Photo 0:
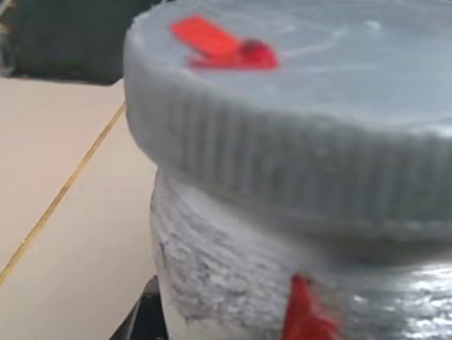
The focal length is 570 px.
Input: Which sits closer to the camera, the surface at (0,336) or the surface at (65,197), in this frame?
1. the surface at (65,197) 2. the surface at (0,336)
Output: 2. the surface at (0,336)
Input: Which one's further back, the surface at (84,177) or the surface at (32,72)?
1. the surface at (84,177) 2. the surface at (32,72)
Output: 1. the surface at (84,177)
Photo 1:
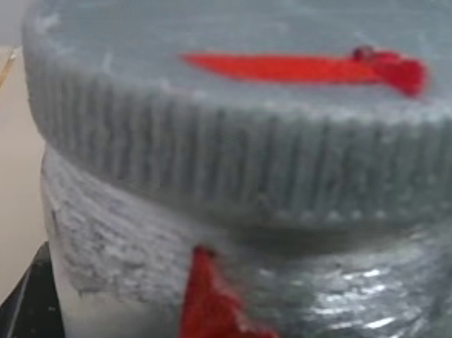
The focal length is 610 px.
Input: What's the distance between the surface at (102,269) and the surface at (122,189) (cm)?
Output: 0.8 cm
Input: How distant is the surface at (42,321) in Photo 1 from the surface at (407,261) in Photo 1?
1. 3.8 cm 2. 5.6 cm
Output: 1. 3.8 cm
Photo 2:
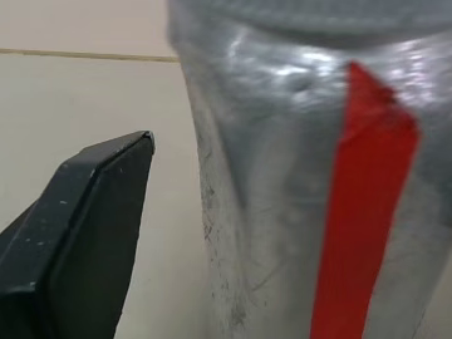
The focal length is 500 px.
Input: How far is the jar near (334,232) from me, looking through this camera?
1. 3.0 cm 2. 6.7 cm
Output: 2. 6.7 cm
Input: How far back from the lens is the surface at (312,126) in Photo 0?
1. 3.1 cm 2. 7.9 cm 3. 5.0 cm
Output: 3. 5.0 cm
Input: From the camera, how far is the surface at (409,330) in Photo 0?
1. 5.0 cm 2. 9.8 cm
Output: 1. 5.0 cm
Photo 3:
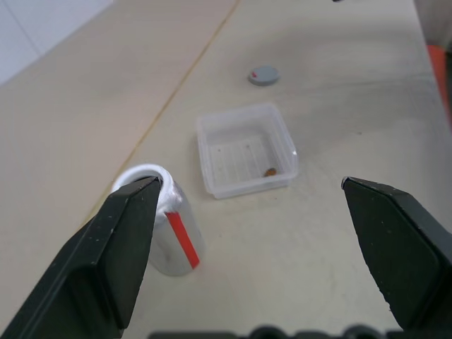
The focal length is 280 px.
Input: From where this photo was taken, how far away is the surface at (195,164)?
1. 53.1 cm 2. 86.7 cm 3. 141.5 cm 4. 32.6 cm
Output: 4. 32.6 cm
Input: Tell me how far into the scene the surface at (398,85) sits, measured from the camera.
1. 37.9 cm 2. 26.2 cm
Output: 1. 37.9 cm
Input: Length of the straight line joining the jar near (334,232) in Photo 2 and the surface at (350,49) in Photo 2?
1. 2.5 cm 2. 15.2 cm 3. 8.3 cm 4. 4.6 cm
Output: 1. 2.5 cm
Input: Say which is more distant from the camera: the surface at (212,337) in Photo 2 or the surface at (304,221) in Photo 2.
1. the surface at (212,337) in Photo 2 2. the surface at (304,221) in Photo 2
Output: 1. the surface at (212,337) in Photo 2
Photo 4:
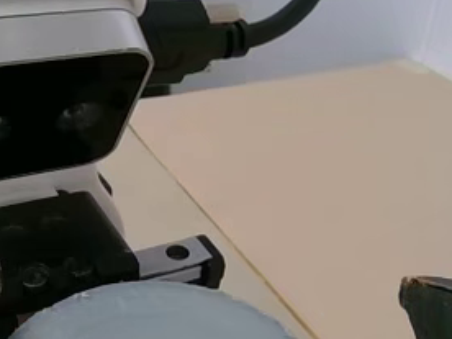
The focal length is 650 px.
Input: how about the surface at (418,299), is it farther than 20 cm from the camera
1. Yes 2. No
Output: 2. No
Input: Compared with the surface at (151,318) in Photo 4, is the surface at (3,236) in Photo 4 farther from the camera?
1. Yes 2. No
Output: 1. Yes
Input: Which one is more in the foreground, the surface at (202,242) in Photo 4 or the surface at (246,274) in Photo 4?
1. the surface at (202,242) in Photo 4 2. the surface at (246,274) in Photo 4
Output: 1. the surface at (202,242) in Photo 4
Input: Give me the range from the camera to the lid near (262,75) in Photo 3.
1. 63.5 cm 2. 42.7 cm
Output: 2. 42.7 cm
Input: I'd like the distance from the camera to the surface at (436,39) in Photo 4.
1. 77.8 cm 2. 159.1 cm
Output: 1. 77.8 cm
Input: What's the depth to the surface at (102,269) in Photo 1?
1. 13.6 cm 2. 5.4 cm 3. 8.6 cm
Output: 2. 5.4 cm
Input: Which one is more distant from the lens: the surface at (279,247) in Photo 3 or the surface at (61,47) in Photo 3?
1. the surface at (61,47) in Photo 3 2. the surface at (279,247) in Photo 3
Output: 1. the surface at (61,47) in Photo 3
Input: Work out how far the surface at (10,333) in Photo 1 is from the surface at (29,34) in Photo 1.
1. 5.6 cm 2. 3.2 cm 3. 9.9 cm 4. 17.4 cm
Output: 2. 3.2 cm
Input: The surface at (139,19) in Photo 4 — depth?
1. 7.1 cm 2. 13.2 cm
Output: 2. 13.2 cm
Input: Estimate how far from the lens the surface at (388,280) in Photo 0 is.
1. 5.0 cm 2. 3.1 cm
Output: 1. 5.0 cm
